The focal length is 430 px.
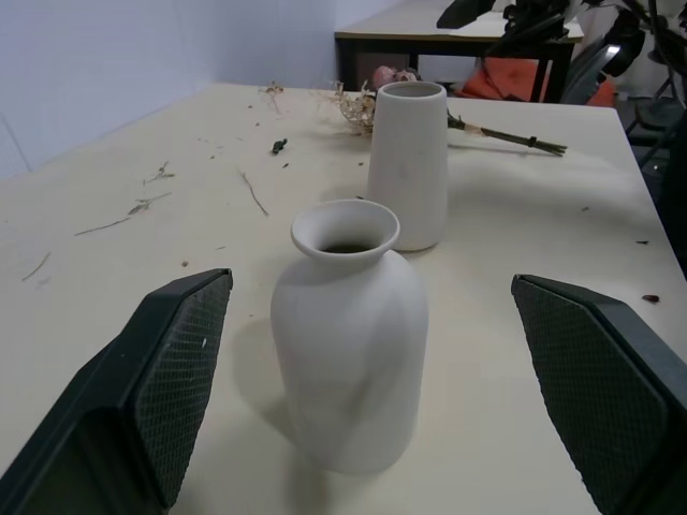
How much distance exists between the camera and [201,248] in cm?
39.1

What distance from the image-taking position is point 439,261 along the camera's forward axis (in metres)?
0.362

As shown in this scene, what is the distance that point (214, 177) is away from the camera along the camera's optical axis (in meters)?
0.521

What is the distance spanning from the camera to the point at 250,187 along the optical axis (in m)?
0.494

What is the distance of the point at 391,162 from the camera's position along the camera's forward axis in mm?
341

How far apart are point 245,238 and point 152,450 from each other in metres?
0.347

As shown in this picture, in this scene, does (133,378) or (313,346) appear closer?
(133,378)

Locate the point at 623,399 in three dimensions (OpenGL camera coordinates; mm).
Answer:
(43, -22, -65)

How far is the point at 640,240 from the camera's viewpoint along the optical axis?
0.380 m

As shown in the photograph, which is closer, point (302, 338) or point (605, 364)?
point (605, 364)

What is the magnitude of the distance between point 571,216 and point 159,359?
1.440 feet

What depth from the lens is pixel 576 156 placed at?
1.752 feet

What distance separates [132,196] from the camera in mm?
486

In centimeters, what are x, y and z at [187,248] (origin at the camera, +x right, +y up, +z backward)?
(-14.5, 1.0, -39.2)

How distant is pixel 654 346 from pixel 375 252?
10.1 centimetres

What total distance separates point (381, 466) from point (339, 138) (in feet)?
1.581

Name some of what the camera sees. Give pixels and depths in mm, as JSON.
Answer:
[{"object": "squat vase", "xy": [348, 354], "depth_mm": 173}]

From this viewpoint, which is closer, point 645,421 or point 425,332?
point 645,421
